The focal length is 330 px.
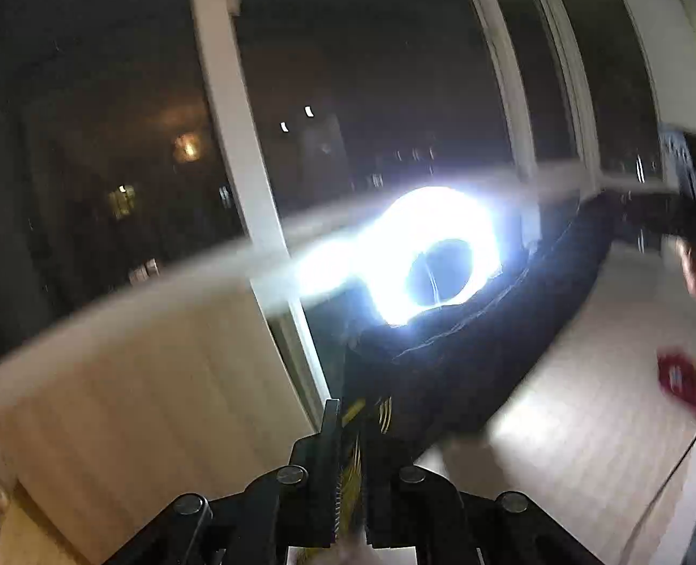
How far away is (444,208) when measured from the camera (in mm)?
598

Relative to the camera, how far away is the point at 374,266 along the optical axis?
567 mm

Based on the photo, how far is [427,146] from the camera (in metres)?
0.759

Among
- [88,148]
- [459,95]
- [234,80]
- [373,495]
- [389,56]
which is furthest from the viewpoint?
[459,95]

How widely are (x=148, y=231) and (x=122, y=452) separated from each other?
1.149 ft

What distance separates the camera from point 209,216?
49.7 centimetres

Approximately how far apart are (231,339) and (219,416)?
0.413 feet

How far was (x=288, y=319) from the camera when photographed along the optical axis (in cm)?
58.2

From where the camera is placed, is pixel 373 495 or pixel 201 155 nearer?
pixel 373 495

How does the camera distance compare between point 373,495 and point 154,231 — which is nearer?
point 373,495

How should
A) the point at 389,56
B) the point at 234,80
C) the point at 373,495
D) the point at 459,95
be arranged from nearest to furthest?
the point at 373,495 → the point at 234,80 → the point at 389,56 → the point at 459,95

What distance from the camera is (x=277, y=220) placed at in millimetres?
540

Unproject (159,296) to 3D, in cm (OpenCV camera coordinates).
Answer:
(-28.2, 1.4, 43.8)

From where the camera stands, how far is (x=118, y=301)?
1.350ft

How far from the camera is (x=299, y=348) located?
60.1 centimetres

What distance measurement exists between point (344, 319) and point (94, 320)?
49.0 cm

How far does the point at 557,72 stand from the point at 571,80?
0.277 feet

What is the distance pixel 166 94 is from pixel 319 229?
374 mm

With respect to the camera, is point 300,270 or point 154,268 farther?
point 300,270

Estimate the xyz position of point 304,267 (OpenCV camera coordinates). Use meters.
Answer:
(-0.075, -0.026, 0.568)

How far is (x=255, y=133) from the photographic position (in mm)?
522

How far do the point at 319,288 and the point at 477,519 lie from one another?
55.2 cm

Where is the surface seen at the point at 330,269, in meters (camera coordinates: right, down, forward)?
(-0.031, -0.024, 0.598)
